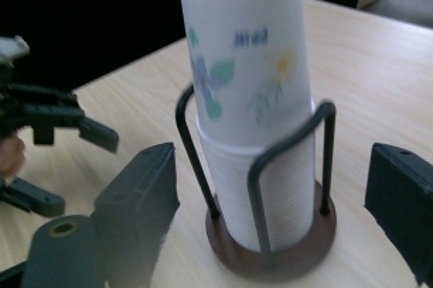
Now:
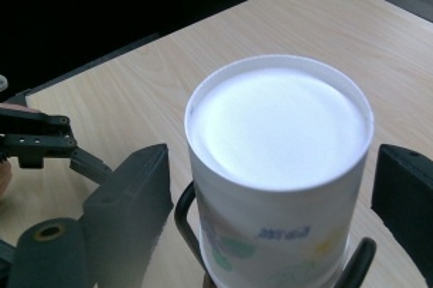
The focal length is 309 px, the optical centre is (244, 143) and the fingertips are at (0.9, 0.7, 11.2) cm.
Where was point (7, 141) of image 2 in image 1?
[25, 110]
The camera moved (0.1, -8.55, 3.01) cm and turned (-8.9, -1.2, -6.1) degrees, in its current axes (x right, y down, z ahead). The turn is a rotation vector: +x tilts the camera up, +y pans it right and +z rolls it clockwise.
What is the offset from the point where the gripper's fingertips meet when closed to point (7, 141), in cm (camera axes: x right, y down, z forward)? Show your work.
Match in image 1: (25, 110)
Lens distortion: small
Without the rotation = (25, 110) rotated by (8.9, 1.2, 6.1) degrees = (35, 38)
Shift in y = 38 - 141 = -103 px
Pixels from centre = 38 - 143 = -105 px
Depth = (focal length × move down - pixels from centre × move ahead) / shift = (309 × (-8.55) - (-105) × 3.01) / (-103) = (-2641.95 - (-316.05)) / (-103) = -2325.9 / (-103) = 22.6 cm
Right of the camera ≈ -17.5 cm
Down from the camera ≈ -0.1 cm
From the fingertips = (right, down, depth) - fingertips = (-17.5, -0.1, 22.6) - (0.9, 0.7, 11.2) = (-18.4, -0.8, 11.4) cm
Between the fingers? no
